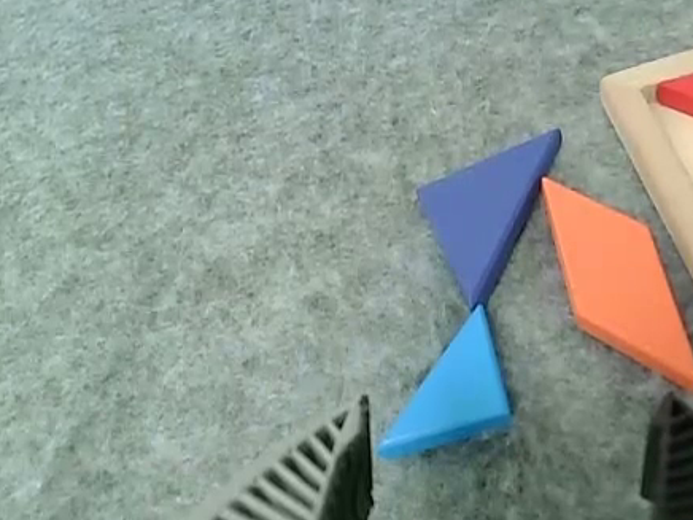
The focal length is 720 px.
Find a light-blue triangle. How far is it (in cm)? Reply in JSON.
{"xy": [453, 393], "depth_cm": 18.0}
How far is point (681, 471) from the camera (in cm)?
10.8
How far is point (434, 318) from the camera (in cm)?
20.2
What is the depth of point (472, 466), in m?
0.18
